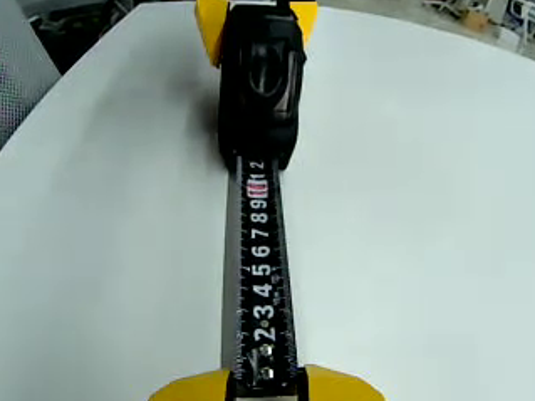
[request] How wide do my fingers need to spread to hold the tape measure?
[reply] 0.021 m
